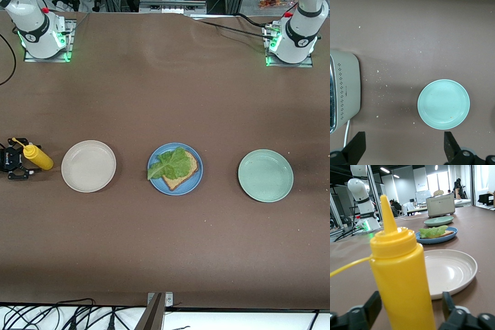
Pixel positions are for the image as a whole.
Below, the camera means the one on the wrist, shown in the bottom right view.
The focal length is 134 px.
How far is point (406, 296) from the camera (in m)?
0.107
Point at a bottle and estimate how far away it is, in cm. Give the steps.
Position in the image: (401, 282)
Edge pixels: (371, 268), (424, 260)
Apparent span = √((424 − 371)² + (268 − 260)²) = 54 px
Real span ≈ 4.3 cm
Distance = focal length × real span / apparent span = 134 × 4.3 / 54 = 10.7 cm
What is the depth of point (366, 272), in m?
0.393
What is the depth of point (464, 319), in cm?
10.0
